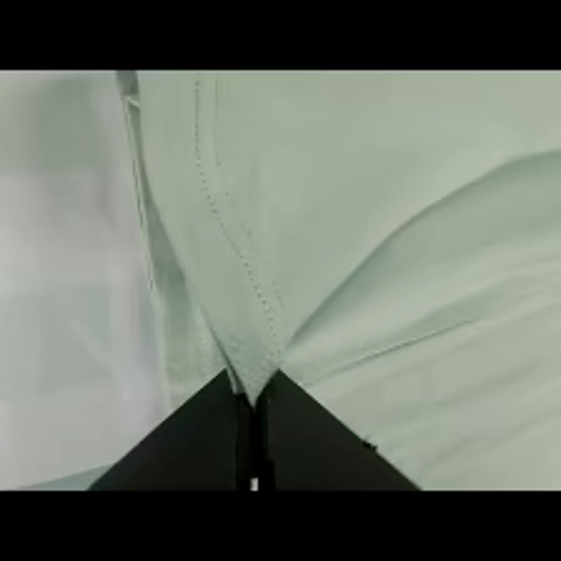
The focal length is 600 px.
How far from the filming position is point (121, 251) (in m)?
0.200

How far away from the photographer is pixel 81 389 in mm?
217

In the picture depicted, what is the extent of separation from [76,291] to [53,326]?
1.5cm

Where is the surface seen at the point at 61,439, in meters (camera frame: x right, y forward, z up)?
(-0.074, 0.223, -0.055)

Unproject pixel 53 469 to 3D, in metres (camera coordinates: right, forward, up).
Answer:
(-0.079, 0.228, -0.068)

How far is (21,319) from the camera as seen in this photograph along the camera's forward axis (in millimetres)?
198

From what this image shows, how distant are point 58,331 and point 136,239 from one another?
4.2 centimetres

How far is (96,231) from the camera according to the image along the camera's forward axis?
0.194 m

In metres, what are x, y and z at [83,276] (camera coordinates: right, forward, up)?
(-0.059, 0.199, 0.005)

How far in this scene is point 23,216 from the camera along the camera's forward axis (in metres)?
0.185

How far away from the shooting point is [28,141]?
0.176m

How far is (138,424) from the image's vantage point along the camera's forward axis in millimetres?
231

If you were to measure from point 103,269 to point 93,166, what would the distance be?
0.035 metres

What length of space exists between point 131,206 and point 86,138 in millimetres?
25

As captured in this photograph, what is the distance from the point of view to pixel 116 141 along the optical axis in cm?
18.4

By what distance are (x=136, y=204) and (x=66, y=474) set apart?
4.37 inches

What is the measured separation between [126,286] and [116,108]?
59mm

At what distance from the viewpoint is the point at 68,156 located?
182 mm
